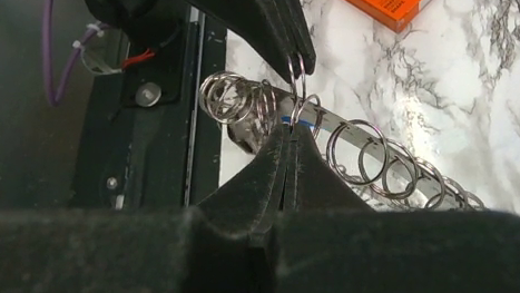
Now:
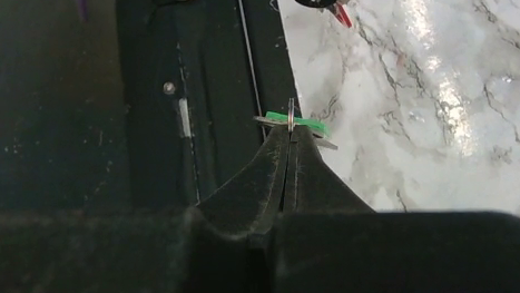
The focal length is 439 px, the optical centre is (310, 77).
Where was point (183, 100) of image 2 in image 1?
[120, 197]
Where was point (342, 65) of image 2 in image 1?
hidden
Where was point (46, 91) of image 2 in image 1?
[8, 164]
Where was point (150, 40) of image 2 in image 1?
[109, 136]
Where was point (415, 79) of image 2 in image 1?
hidden
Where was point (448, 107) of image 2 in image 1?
hidden
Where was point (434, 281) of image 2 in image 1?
on the gripper
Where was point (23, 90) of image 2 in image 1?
out of view
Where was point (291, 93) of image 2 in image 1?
hidden
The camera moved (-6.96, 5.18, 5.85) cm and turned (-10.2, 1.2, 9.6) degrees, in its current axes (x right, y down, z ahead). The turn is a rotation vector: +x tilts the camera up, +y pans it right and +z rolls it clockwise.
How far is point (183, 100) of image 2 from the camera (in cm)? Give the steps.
In image 1: (120, 197)
Lens distortion: small
Without the rotation = (120, 197) rotated by (10.2, -1.2, -9.6) degrees = (132, 147)
Disparity in x = 132 − 183 = -51 px
Pixels from centre = 132 − 310 = -178 px
Depth = (focal length × move right − pixels from centre × move ahead) ÷ disparity = (439 × (-6.96) − (-178) × 5.85) ÷ (-51) = (-3055.44 − (-1041.3)) ÷ (-51) = -2014.14 ÷ (-51) = 39.5 cm
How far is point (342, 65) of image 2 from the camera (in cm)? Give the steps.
In image 1: hidden, so can't triangulate
Depth ≈ 37.3 cm
